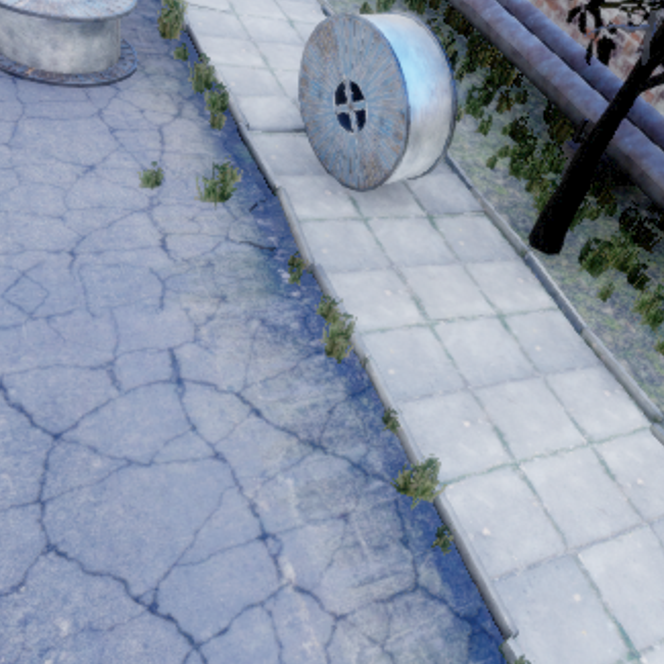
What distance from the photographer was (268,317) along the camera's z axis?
7.06 m

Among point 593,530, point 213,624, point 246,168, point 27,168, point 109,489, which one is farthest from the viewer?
point 246,168

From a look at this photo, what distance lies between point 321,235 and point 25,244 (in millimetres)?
3177

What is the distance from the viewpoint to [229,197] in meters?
8.33

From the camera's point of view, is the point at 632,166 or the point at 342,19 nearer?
the point at 342,19

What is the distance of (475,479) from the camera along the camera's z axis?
6.02 m

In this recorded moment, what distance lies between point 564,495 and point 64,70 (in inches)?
331

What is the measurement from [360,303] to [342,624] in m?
3.72

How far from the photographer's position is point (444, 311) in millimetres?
7693

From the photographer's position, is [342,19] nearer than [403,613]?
No

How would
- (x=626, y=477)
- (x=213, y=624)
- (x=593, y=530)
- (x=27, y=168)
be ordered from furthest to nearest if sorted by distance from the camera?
(x=27, y=168), (x=626, y=477), (x=593, y=530), (x=213, y=624)

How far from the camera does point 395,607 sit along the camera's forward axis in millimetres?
4973

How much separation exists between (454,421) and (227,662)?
10.3 feet

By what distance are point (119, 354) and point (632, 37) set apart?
12.4m

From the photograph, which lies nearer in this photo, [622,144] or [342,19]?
[342,19]

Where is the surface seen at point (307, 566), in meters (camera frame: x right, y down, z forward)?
(-0.17, 1.87, 5.11)

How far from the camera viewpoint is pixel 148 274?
7169 millimetres

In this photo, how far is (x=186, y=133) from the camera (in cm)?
930

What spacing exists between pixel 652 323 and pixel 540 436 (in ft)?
9.94

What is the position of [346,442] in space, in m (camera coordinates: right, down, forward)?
(0.17, 1.04, 6.06)

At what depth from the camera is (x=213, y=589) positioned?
16.0 feet

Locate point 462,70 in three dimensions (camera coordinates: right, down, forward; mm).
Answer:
(2701, -5191, 13275)

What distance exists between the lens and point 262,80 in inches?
430
